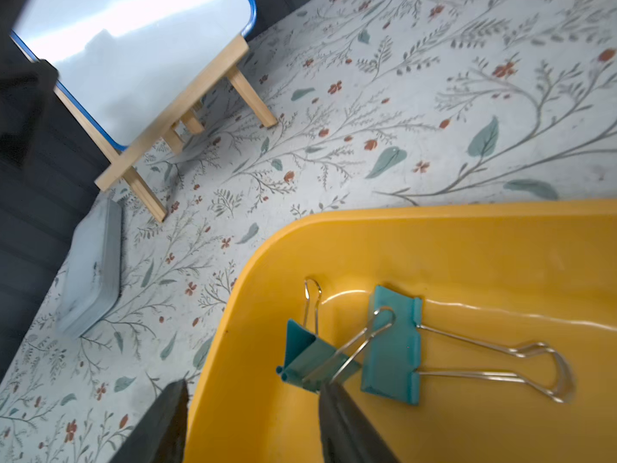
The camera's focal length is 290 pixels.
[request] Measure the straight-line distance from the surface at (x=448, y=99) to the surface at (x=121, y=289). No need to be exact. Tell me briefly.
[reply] Approximately 39 cm.
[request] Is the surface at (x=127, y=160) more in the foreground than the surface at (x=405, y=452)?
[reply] no
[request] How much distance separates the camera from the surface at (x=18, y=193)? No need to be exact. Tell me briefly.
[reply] Close to 42 cm.
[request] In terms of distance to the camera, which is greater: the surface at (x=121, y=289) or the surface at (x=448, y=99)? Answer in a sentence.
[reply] The surface at (x=121, y=289) is deeper.
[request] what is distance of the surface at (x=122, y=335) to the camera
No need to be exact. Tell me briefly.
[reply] 29 cm from the camera.
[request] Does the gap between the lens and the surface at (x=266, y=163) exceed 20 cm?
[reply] yes
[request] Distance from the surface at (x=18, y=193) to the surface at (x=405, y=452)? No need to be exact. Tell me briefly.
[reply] 63 cm or so.
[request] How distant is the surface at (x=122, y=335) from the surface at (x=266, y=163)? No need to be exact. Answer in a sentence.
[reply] They're about 24 cm apart.
